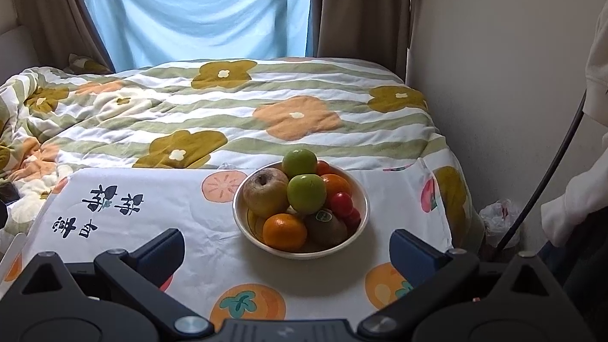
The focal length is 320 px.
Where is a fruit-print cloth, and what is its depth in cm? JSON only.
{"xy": [227, 277], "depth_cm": 40.7}
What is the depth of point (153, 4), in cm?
156.4
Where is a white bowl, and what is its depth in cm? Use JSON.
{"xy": [248, 222], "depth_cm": 47.2}
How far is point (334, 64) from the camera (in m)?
1.439
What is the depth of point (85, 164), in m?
0.915
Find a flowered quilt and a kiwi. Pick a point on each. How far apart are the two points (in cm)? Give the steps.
Flowered quilt: pixel (50, 123), depth: about 105.2 cm
Kiwi: pixel (327, 230), depth: about 42.3 cm
Difference across the image: about 104.0 cm
Depth difference = 105.2 - 42.3 = 62.9 cm
Distance = sqrt(difference across the image^2 + depth difference^2) = sqrt(104.0^2 + 62.9^2) = 121.5 cm
